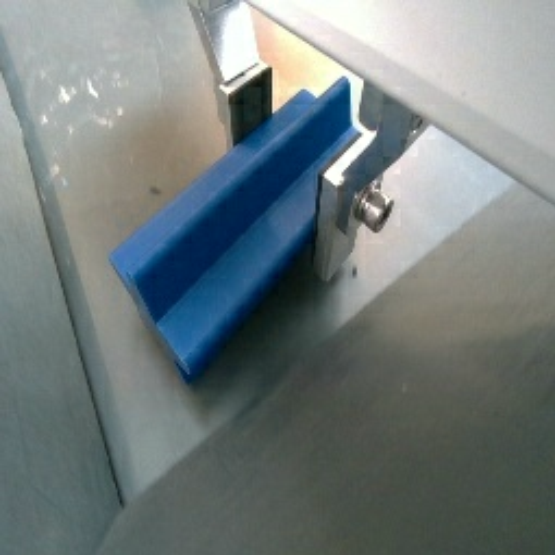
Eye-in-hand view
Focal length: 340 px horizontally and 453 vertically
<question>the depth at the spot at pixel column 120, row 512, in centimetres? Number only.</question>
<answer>9.9</answer>
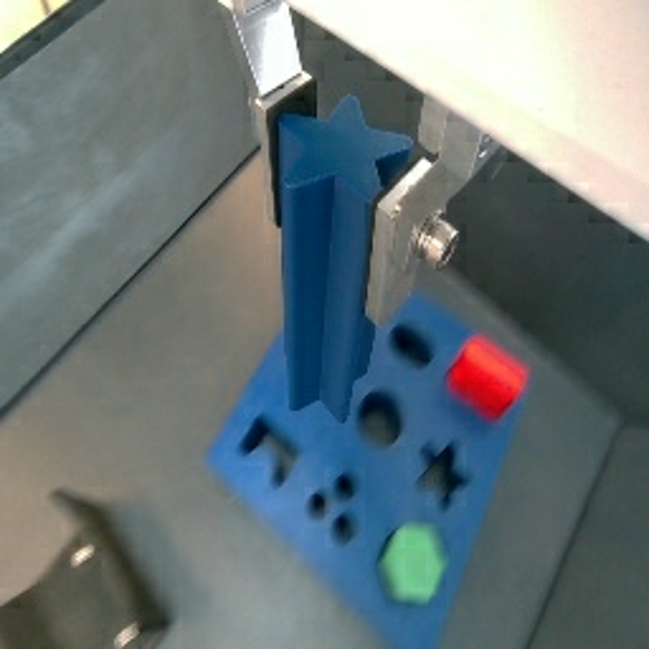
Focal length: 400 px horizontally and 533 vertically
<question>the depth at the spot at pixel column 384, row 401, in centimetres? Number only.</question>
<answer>40.0</answer>
